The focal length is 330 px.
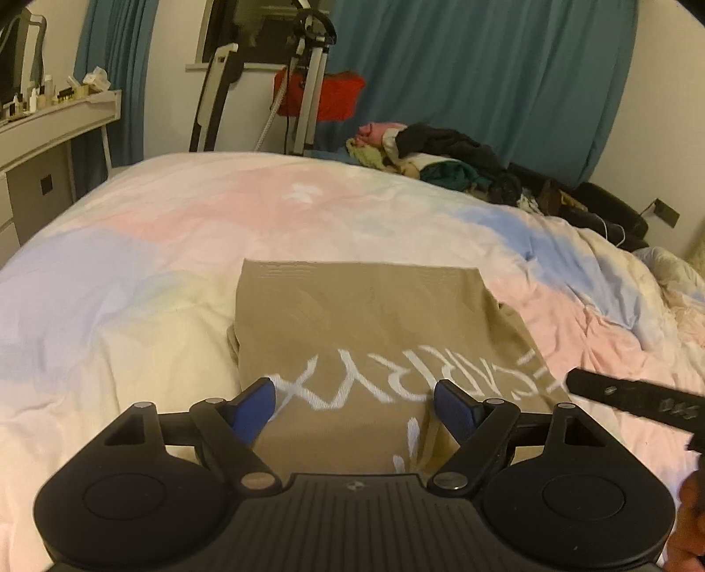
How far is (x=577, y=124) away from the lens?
4.075ft

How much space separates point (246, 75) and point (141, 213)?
57.18 inches

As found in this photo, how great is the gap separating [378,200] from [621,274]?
0.545 meters

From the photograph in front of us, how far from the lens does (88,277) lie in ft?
0.810

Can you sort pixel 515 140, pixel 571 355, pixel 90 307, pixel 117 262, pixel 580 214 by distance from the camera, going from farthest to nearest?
pixel 515 140
pixel 580 214
pixel 571 355
pixel 117 262
pixel 90 307

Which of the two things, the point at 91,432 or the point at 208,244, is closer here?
the point at 91,432

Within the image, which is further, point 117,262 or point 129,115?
point 129,115

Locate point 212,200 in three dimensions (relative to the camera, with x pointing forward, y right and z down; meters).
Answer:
(0.406, -0.200, -0.151)

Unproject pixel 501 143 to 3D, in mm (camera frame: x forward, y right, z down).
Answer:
(1403, 733, -847)

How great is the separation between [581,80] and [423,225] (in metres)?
1.596

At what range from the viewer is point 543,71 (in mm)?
1094

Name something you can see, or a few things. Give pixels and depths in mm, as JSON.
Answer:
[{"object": "bed", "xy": [132, 247], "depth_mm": 298}]

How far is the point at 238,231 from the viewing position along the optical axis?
36.3cm

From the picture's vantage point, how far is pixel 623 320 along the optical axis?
0.447 m

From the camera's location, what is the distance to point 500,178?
121.9 cm

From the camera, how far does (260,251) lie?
34.3 centimetres

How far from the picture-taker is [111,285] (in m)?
0.249

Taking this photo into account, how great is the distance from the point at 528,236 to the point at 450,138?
0.805 metres
